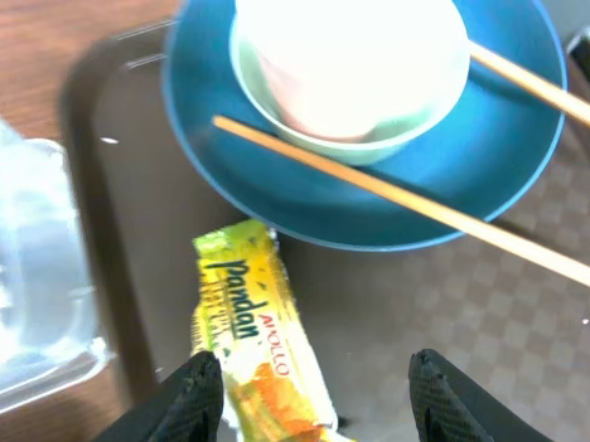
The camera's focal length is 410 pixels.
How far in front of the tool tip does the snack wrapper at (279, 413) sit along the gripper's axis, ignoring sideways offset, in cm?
Looks like 6.2 centimeters.
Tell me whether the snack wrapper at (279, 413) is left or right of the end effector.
Left, as far as I can tell.
